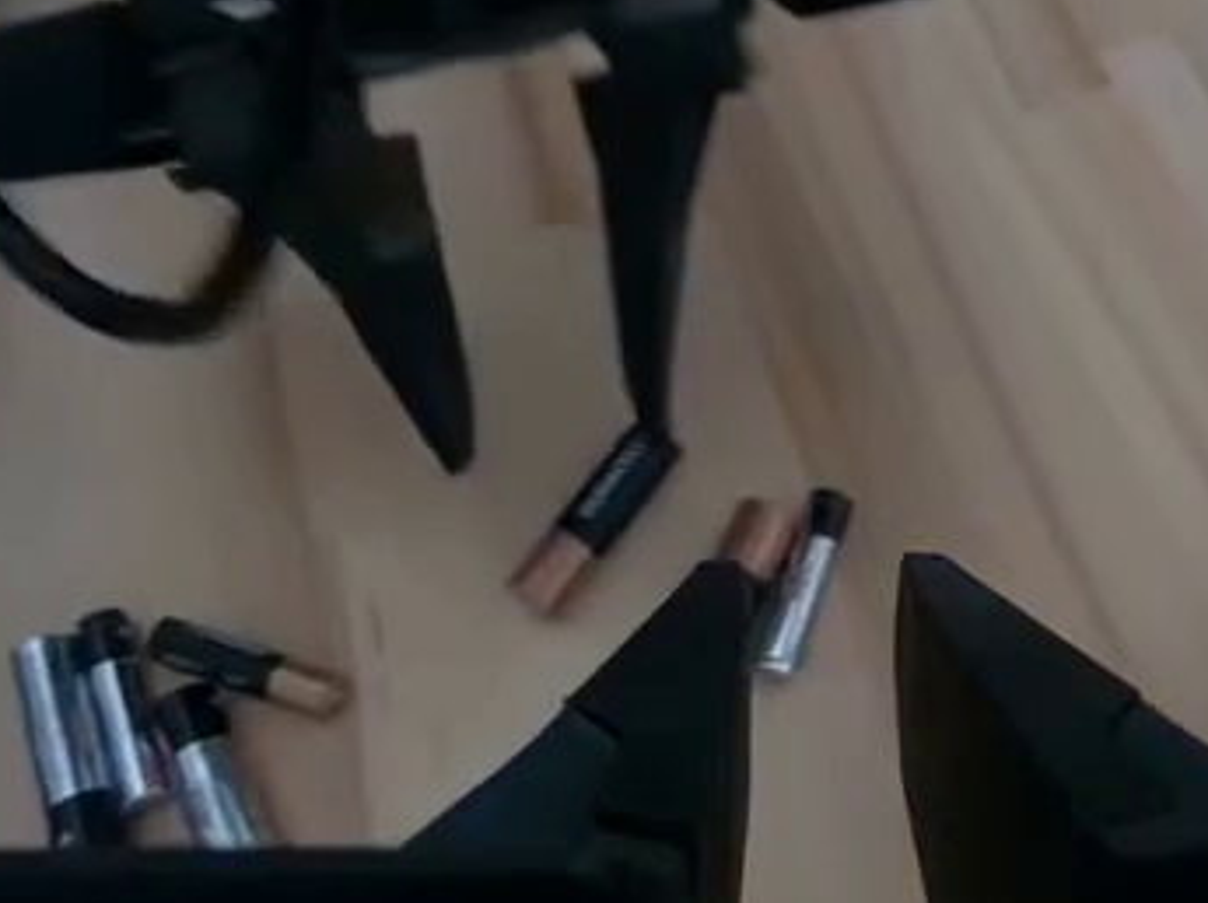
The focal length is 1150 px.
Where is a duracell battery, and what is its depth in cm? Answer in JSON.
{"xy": [621, 488], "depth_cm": 24.9}
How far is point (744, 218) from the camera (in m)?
0.29
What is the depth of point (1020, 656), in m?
0.08
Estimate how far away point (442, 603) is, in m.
0.25
